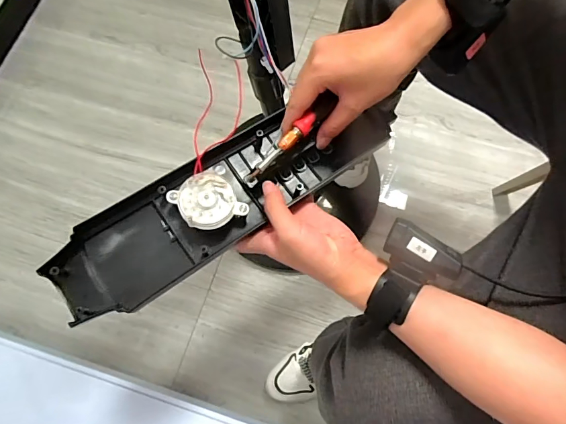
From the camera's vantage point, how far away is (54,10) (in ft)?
3.833

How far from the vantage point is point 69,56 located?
3.690 ft

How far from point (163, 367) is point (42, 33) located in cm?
97.8

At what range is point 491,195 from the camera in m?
0.892

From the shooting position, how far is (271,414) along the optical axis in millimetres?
816

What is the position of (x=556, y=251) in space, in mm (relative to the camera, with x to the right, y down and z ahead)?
(259, 37, 348)

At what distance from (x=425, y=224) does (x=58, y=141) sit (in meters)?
0.948

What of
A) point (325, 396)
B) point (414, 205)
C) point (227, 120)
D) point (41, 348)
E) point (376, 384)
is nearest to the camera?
point (376, 384)

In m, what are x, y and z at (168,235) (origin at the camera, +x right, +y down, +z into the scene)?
(-0.108, 0.022, 0.383)

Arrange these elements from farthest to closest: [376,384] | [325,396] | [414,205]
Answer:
1. [414,205]
2. [325,396]
3. [376,384]

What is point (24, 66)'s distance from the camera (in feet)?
3.734

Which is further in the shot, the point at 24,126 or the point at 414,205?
the point at 24,126

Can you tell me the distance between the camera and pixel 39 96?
1106 mm

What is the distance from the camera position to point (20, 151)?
3.497 ft

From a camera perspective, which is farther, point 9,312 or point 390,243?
point 9,312

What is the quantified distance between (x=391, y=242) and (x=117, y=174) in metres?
0.854

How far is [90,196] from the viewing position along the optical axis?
1.017 m

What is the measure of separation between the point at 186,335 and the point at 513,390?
0.737m

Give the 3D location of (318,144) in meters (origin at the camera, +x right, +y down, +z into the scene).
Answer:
(0.036, -0.068, 0.388)

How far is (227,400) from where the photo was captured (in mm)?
841

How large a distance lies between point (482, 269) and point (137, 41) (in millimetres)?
1087

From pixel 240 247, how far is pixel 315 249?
0.264ft

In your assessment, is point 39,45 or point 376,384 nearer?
point 376,384
